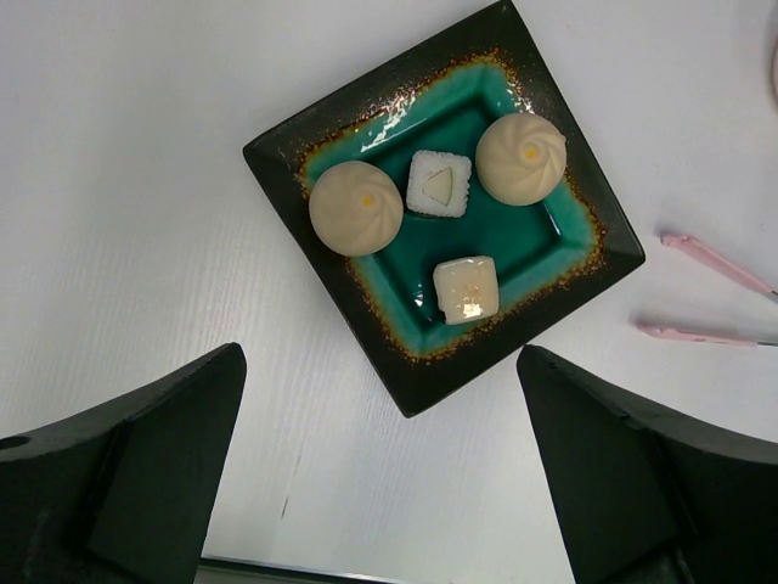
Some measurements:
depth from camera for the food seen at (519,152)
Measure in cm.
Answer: roughly 29.3 cm
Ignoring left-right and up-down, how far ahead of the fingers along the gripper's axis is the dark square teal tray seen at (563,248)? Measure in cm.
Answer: roughly 16.5 cm
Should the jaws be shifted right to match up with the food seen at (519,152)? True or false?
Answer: true
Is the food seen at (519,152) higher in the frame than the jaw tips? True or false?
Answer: true
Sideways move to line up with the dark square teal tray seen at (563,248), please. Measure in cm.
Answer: right by 12.5 cm
